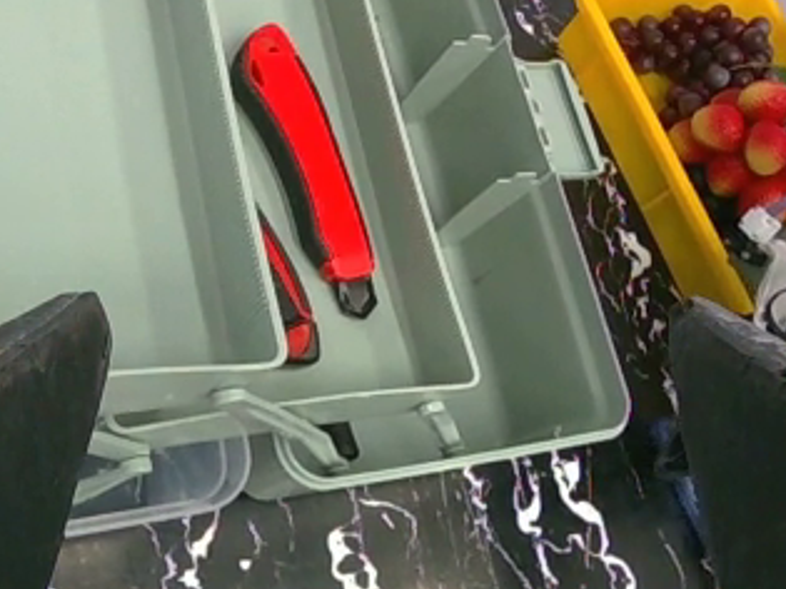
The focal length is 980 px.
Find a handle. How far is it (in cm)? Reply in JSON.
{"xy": [275, 93], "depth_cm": 49.4}
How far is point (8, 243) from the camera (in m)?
0.348
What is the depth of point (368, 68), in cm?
51.7
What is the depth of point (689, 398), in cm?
13.9
